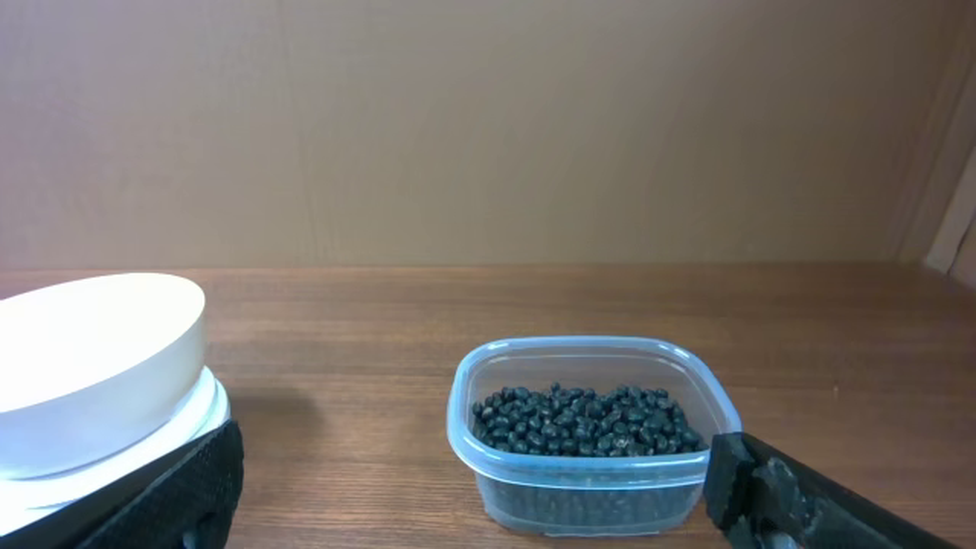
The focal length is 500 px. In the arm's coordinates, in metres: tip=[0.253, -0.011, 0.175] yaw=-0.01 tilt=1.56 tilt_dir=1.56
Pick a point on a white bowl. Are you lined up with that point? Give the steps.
White bowl: pixel (102, 333)
Going straight down, the gripper lands: below the picture
Gap right in the picture: about -0.301 m
Gap up in the picture: about 0.252 m
Picture right, in the arm's axes = (cos(yaw), sin(yaw)) = (cos(-0.01), sin(-0.01)) = (1.000, -0.010)
Picture up, in the arm's axes = (-sin(yaw), cos(yaw)) = (0.010, 1.000)
Move = gap right * picture right + gap up * picture up = -0.301 * (1.000, -0.010) + 0.252 * (0.010, 1.000) = (-0.298, 0.255) m
Target = tip + move = (0.253, -0.011) + (-0.298, 0.255) = (-0.045, 0.244) m
Distance to move = sqrt((-0.298)^2 + 0.255^2) = 0.392 m
Lined up (within 0.02 m)? 0.392 >= 0.02, so no
